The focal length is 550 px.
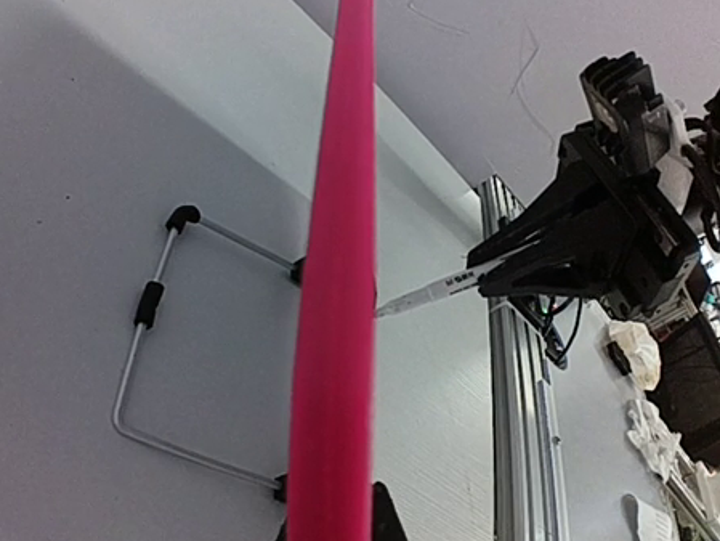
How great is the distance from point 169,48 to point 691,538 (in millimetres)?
1159

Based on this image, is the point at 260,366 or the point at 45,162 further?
the point at 260,366

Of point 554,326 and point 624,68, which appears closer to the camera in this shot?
point 624,68

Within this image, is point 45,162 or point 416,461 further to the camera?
point 416,461

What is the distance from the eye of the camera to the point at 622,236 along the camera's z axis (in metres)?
0.247

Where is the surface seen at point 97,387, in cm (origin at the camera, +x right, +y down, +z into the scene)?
(-12.4, 5.8, 23.7)

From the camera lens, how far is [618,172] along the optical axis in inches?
10.10

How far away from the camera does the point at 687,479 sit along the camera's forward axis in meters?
0.962

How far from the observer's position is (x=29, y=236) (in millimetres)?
244

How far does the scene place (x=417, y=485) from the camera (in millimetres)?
373

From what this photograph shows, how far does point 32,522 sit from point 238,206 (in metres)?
0.260

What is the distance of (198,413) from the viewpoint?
274 millimetres

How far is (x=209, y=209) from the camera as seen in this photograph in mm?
362

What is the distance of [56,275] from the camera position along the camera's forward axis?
248 millimetres

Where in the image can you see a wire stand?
(149, 305)

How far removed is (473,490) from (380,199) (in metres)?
0.304

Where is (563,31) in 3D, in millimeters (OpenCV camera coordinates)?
(296, -337, 696)

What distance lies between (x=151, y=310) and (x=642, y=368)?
0.942 m
